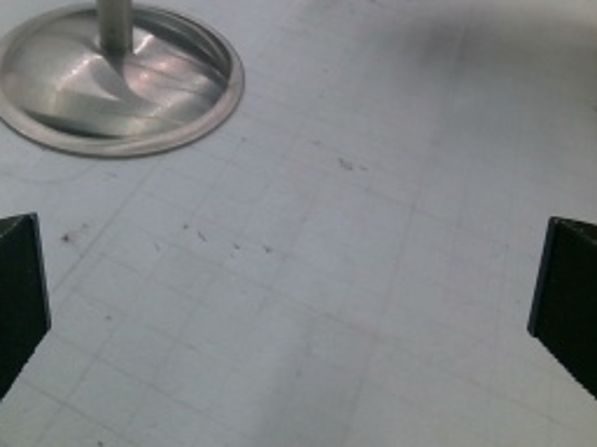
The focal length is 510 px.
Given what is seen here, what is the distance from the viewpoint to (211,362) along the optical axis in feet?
0.634

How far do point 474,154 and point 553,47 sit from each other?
168 mm

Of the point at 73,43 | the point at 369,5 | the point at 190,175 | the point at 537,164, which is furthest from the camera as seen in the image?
the point at 369,5

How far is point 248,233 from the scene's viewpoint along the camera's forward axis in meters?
0.235

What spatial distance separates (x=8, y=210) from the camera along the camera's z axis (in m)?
0.213

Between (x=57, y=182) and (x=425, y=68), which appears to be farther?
(x=425, y=68)

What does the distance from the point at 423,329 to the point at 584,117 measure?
221 mm

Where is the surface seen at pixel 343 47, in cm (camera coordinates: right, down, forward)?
(3.0, -12.2, 35.2)

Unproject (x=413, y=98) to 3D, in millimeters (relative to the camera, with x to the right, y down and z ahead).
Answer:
(72, -79, 330)

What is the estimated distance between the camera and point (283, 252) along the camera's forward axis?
0.765ft

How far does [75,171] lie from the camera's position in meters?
0.235

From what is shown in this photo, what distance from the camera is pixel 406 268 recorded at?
243 millimetres

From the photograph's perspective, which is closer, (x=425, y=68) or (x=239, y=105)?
(x=239, y=105)

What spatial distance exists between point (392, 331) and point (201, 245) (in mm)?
90

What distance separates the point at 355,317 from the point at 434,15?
289 mm

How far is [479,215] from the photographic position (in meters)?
0.276

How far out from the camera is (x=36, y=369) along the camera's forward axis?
17.6 cm

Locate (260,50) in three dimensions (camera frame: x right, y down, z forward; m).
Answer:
(-0.026, -0.115, 0.330)

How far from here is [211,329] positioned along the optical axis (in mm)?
202

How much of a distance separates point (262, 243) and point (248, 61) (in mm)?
143

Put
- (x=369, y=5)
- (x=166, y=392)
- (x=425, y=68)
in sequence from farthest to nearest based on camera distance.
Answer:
(x=369, y=5), (x=425, y=68), (x=166, y=392)

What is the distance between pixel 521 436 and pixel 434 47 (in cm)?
26.9

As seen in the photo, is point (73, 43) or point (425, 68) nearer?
point (73, 43)
